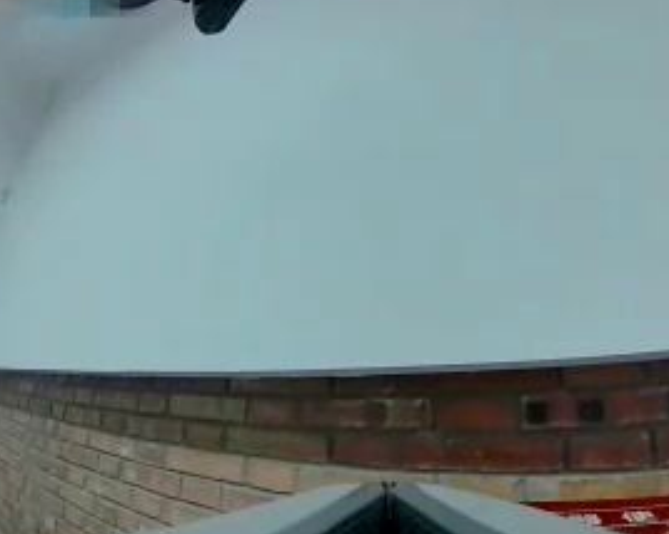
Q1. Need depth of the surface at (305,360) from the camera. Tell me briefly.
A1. 19.3 inches from the camera.

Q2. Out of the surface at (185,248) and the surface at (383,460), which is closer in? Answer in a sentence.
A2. Pretty sure it's the surface at (383,460).

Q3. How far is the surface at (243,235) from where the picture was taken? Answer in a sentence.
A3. The camera is 24.0 inches from the surface at (243,235).

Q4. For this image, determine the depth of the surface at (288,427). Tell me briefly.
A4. 25.2 inches, roughly.

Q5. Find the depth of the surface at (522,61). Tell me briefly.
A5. Roughly 18.3 inches from the viewpoint.

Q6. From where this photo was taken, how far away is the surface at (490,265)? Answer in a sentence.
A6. It's roughly 16.2 inches from the lens.

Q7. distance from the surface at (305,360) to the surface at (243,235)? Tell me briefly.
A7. Estimated: 9.2 inches.

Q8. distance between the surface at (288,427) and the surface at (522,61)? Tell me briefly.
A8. Roughly 27.7 inches in a straight line.

